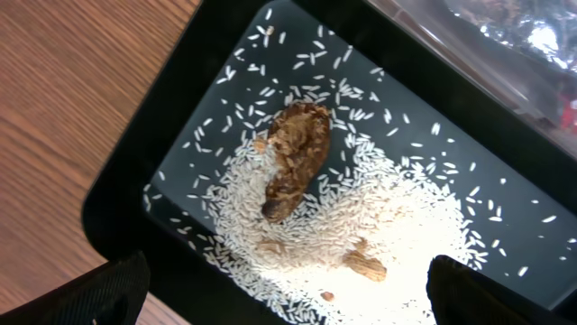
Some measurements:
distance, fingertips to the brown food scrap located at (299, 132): 7.8 centimeters.
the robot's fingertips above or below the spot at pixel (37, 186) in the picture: Below.
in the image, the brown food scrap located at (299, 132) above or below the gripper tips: Above.
